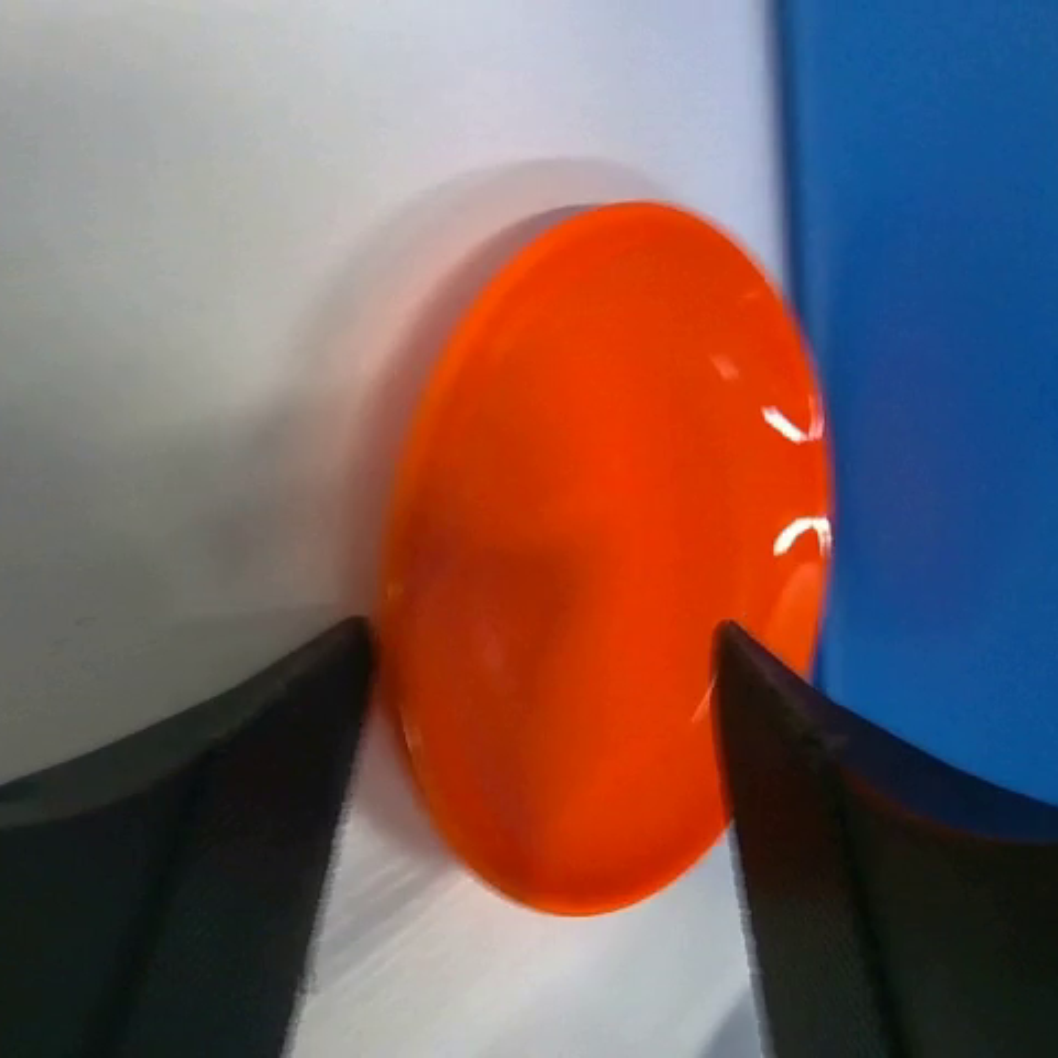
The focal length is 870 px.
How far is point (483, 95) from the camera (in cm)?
15.7
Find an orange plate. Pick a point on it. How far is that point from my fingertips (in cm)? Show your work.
Where the fingertips would meet: at (535, 634), depth ≈ 14.9 cm
Orange plate: at (605, 530), depth ≈ 18.7 cm
Forward = object depth − fingertip depth = 18.7 − 14.9 = 3.8 cm
Right of the fingertips ≈ 1.3 cm
Down from the fingertips ≈ -1.8 cm
Total distance = √(forward² + right² + down²) = √(3.8² + 1.3² + (-1.8)²) = 4.4 cm
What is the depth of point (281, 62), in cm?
12.8
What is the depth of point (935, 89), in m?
0.20
